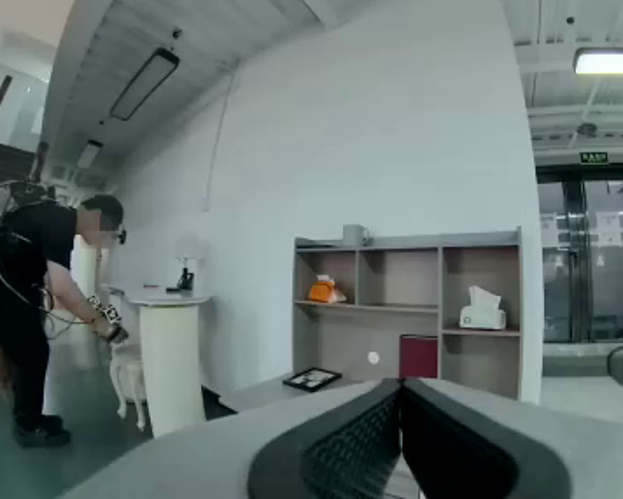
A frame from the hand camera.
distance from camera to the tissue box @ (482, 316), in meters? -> 0.685 m
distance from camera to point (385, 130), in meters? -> 1.084 m
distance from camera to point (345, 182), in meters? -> 1.188 m
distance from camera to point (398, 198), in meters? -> 1.012 m
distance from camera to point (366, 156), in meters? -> 1.132 m
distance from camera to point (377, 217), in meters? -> 1.065 m
